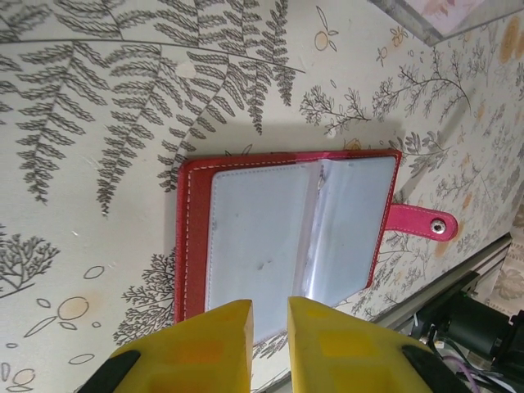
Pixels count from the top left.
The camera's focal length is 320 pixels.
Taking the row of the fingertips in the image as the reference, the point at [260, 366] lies below it.
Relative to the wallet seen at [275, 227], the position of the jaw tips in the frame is lower.
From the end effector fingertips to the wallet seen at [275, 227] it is 6 cm.
